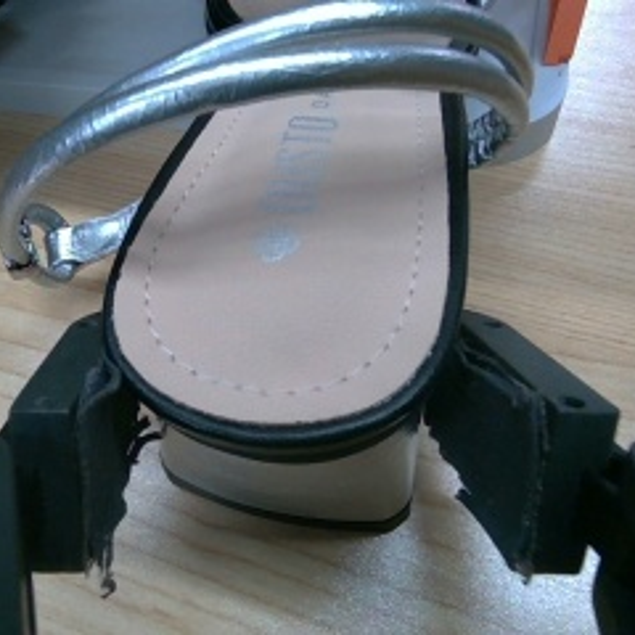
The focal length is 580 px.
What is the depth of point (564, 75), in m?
0.156
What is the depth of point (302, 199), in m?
0.081
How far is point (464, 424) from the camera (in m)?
0.082
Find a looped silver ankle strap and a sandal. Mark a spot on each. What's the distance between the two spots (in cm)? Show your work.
Looped silver ankle strap: at (302, 51), depth ≈ 6.2 cm
Sandal: at (287, 284), depth ≈ 7.3 cm
Offset across the image ≈ 2.4 cm
Depth offset = 7.3 - 6.2 = 1.1 cm
Straight-line distance = √(offset across the image² + depth offset²) = √(2.4² + 1.1²) = 2.6 cm
